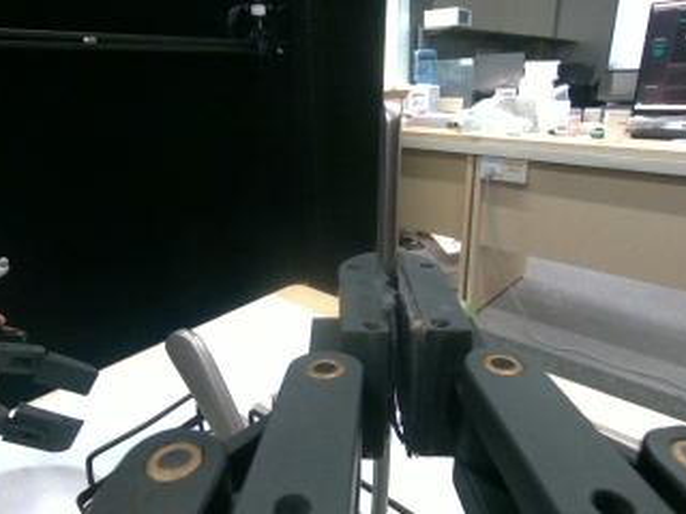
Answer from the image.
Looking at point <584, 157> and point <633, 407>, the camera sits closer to point <633, 407>.
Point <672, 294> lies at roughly 212 centimeters from the camera.
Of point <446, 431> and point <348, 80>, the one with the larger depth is point <348, 80>.
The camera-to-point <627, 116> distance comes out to 170 centimeters.
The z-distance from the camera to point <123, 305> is 137 centimeters.
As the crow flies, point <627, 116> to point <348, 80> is 104 centimeters.
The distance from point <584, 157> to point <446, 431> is 163 centimeters.
